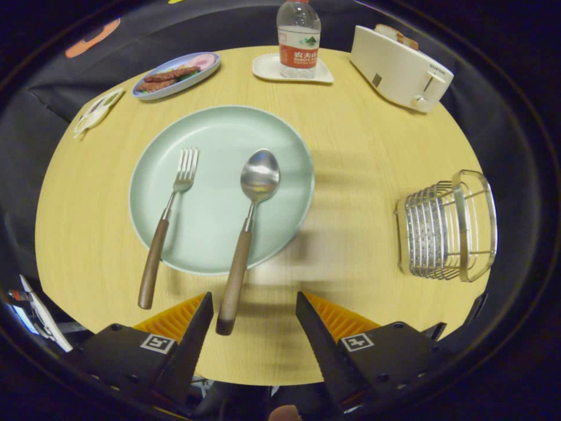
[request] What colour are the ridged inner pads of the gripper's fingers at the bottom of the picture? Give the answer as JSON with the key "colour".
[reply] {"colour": "orange"}
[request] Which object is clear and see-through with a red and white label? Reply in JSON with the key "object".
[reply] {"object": "bottle"}
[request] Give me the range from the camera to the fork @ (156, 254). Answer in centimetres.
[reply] 13.8 centimetres
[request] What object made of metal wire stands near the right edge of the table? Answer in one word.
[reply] Basket
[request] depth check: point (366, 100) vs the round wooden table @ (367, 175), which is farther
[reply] point (366, 100)
